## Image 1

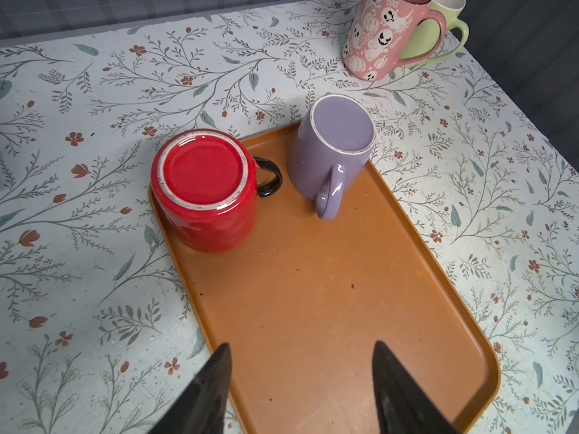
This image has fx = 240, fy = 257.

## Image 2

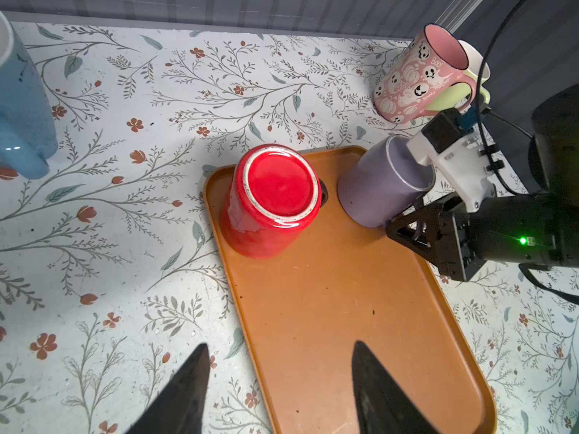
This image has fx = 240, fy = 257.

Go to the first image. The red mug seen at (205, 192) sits 7.8 inches from the camera.
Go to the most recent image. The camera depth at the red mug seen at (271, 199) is 8.1 inches.
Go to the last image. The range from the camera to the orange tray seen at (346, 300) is 11.5 inches.
